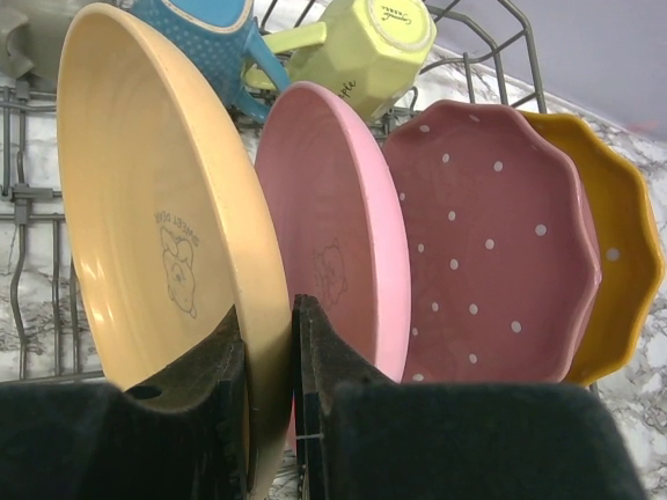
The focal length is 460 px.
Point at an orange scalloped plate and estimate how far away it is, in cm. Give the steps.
Position in the image: (615, 266)
Endpoints: (582, 120), (622, 367)
Size in pixels = √((622 − 582)² + (367 − 120)²) = 250 px
Physical size ≈ 13.8 cm
Depth = focal length × physical size / size in pixels = 460 × 13.8 / 250 = 25.4 cm
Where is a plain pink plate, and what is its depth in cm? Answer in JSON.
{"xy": [331, 221], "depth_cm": 25.1}
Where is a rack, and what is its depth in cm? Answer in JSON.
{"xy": [22, 206], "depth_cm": 28.1}
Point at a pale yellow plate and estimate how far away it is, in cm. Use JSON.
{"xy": [146, 221], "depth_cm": 21.5}
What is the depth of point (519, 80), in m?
0.510
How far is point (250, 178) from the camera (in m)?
0.110
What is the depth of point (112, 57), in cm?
17.5
